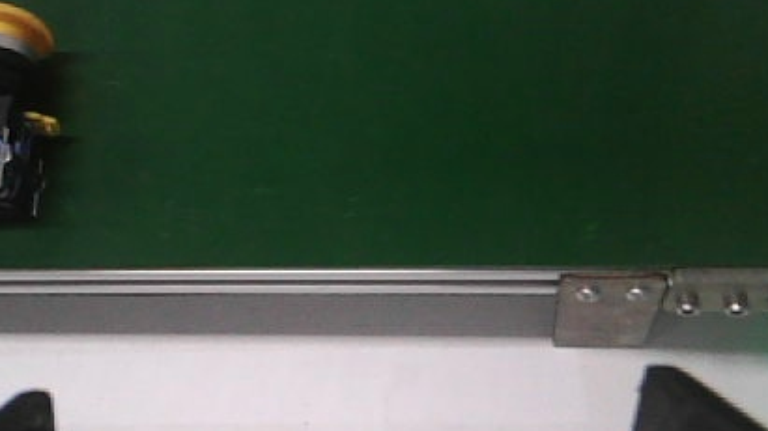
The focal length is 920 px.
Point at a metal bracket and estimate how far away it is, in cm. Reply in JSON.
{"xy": [602, 310], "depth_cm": 31.5}
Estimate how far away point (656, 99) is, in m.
0.317
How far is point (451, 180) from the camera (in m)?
0.314
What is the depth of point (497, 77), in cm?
33.0
